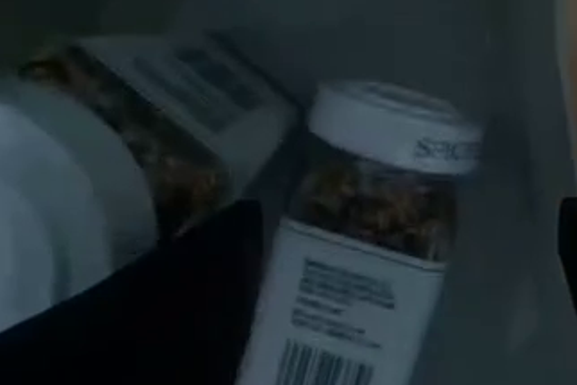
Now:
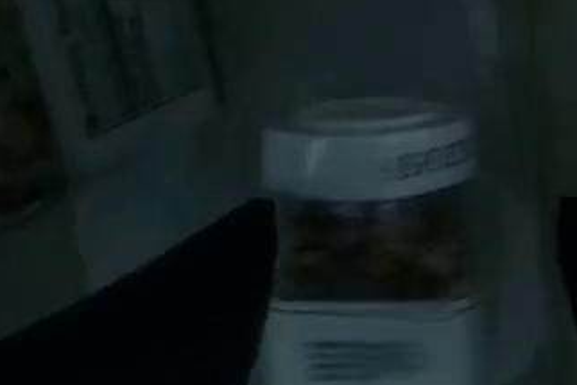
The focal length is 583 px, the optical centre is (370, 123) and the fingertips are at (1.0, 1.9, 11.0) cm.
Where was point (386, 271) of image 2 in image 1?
[383, 225]
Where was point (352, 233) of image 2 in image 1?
[363, 185]
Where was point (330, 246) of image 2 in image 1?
[343, 190]
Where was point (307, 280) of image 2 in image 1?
[318, 214]
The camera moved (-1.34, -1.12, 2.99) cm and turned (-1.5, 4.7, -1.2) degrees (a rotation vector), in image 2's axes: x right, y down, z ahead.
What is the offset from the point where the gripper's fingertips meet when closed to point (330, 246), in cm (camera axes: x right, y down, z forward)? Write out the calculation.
Match in image 1: (343, 190)
Lens distortion: small
Without the rotation = (343, 190) rotated by (1.5, -4.7, 1.2) degrees = (294, 174)
Disparity in y = 174 − 246 = -72 px
Pixels from centre = 174 − 123 = 51 px
Depth = (focal length × move down − pixels from centre × move ahead) / disparity = (583 × (-1.12) − 51 × 2.99) / (-72) = (-652.96 − 152.49) / (-72) = -805.45 / (-72) = 11.2 cm
Right of the camera = (x − centre x) × depth / focal length = (330 − 370) × 11.2 / 583 = -0.8 cm
Down from the camera = (y − centre y) × depth / focal length = (246 − 123) × 11.2 / 583 = 2.4 cm
From the fingertips = (right, down, depth) − fingertips = (-0.8, 2.4, 11.2) − (1.0, 1.9, 11.0) = (-1.8, 0.5, 0.2) cm
If I closed now, would that point be between the fingertips? yes
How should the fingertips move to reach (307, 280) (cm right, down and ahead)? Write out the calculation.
Match in image 1: (318, 214)
Lens distortion: small
Without the rotation = (318, 214) rotated by (1.5, -4.7, 1.2) degrees = (268, 198)
Disparity in y = 198 − 280 = -82 px
Pixels from centre = 198 − 123 = 75 px
Depth = (focal length × move down − pixels from centre × move ahead) / disparity = (583 × (-1.12) − 75 × 2.99) / (-82) = (-652.96 − 224.25) / (-82) = -877.21 / (-82) = 10.7 cm
Right of the camera = (x − centre x) × depth / focal length = (307 − 370) × 10.7 / 583 = -1.2 cm
Down from the camera = (y − centre y) × depth / focal length = (280 − 123) × 10.7 / 583 = 2.9 cm
From the fingertips = (right, down, depth) − fingertips = (-1.2, 2.9, 10.7) − (1.0, 1.9, 11.0) = (-2.2, 1.0, -0.3) cm
If I closed now, would that point be between the fingertips? maybe
